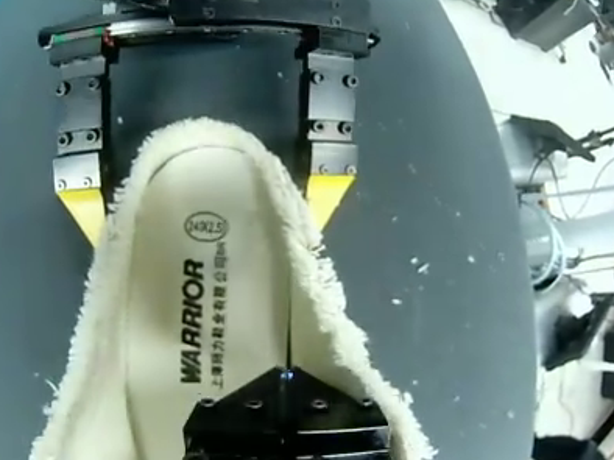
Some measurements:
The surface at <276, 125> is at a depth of 16.9 cm.
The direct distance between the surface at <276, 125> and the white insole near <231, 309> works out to 9.8 cm.
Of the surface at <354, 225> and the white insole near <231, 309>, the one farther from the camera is the surface at <354, 225>.
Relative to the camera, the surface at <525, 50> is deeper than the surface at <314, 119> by 138.3 cm.
